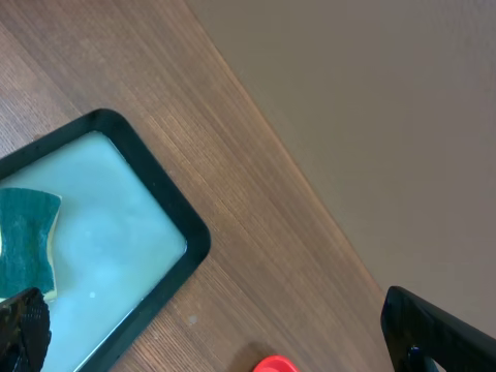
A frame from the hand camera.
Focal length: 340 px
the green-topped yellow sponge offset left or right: left 6.2 inches
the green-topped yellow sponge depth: 10.7 inches
